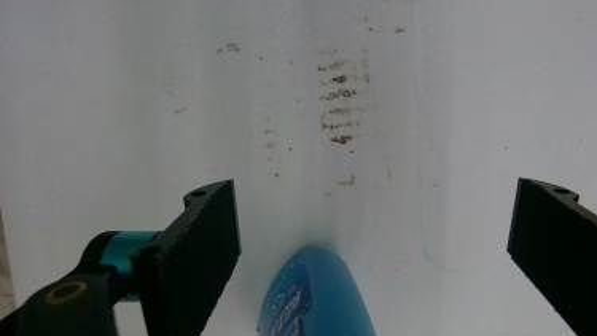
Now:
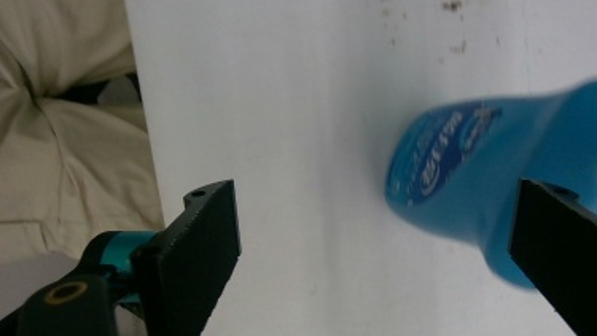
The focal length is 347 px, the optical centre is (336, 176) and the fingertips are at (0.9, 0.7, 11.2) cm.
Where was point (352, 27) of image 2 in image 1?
[233, 160]
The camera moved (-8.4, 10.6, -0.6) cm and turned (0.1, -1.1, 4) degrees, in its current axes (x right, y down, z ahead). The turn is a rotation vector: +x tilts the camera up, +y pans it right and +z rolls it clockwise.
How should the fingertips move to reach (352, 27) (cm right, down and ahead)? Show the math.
Same point in image 1: (233, 160)
Lens distortion: small
Corrected for the turn = (233, 160) rotated by (-0.1, 1.1, -4) degrees = (239, 168)
Shift in y = 168 - 27 = 141 px
Pixels from centre = 168 - 176 = -8 px
Depth = (focal length × move down - pixels from centre × move ahead) / shift = (347 × 10.6 - (-8) × (-0.6)) / 141 = (3678.2 - 4.8) / 141 = 3673.4 / 141 = 26.1 cm
Right of the camera = (x - centre x) × depth / focal length = (352 - 336) × 26.1 / 347 = 1.2 cm
Down from the camera = (y - centre y) × depth / focal length = (27 - 176) × 26.1 / 347 = -11.2 cm
Offset = (right, down, depth) - fingertips = (1.2, -11.2, 26.1) - (0.9, 0.7, 11.2) = (0.3, -11.9, 14.9) cm
Between the fingers? no
